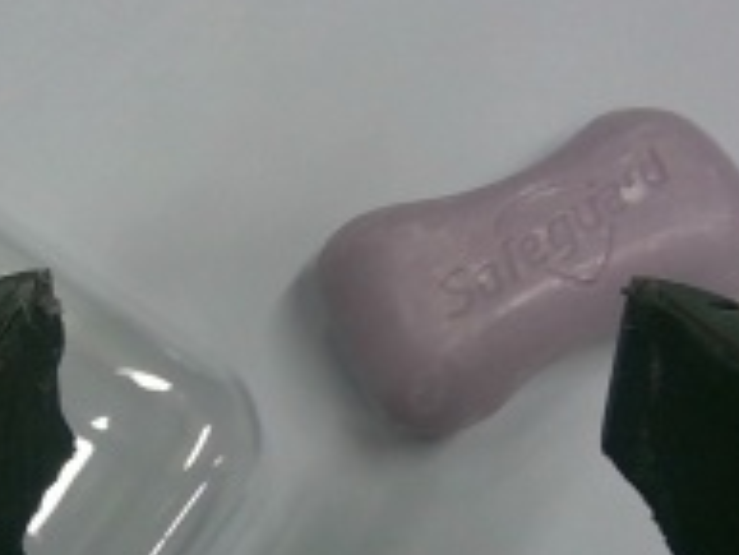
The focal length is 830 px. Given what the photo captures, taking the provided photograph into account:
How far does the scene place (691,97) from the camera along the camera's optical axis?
0.748 feet

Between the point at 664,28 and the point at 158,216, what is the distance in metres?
0.145

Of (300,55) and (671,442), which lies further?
(300,55)

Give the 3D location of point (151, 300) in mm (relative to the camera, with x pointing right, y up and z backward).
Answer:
(-53, -6, -197)

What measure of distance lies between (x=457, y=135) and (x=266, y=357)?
7.7 cm

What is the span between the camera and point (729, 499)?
84 millimetres

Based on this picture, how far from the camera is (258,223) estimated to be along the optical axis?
208 millimetres

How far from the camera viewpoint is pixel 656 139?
0.602 ft

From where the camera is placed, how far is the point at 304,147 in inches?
8.57

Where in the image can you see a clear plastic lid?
(112, 507)

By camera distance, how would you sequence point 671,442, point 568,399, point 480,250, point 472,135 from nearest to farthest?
point 671,442 < point 480,250 < point 568,399 < point 472,135

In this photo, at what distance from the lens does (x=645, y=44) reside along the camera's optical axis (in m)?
0.235

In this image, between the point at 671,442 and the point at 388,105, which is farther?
the point at 388,105

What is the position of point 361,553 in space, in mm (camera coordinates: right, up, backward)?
(-2, -58, -175)

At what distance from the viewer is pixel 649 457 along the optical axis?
97 mm

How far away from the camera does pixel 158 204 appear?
0.209 meters

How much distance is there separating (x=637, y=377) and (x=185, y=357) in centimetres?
11.8

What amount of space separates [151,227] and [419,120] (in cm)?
7.5
